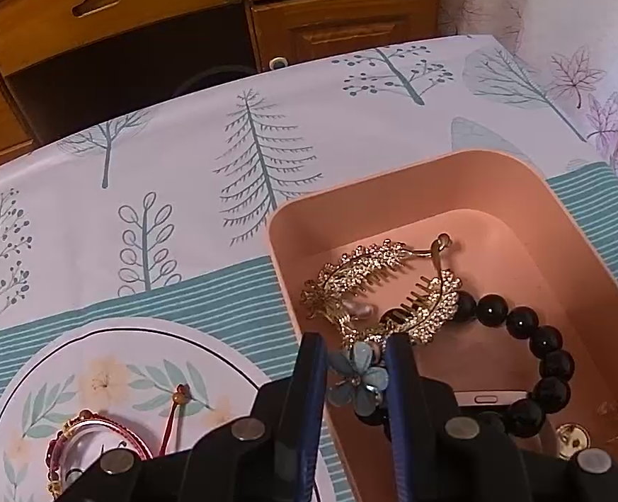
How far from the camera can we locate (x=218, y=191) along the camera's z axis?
25.9 centimetres

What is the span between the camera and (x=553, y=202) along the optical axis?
0.571 ft

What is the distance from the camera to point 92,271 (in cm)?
23.8

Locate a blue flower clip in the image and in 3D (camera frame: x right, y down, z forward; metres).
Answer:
(355, 375), at (0.013, 0.037, 0.126)

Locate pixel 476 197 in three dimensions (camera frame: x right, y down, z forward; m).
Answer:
(0.089, -0.028, 0.218)

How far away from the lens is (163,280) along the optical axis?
0.230 metres

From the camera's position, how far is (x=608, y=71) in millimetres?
417

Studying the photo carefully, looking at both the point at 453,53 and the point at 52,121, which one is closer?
the point at 453,53

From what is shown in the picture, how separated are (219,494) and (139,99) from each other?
831 millimetres

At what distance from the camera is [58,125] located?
2.502ft

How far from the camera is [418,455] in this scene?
75 mm

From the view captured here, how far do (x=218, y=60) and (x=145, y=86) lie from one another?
0.490ft

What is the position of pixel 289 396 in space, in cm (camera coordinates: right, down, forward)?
(-0.5, 3.3, 9.6)

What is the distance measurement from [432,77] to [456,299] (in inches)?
7.84

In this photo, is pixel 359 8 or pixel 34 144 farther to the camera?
pixel 34 144

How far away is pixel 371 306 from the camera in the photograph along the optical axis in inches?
7.99

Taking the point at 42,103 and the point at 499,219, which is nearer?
the point at 499,219

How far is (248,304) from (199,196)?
8.3cm
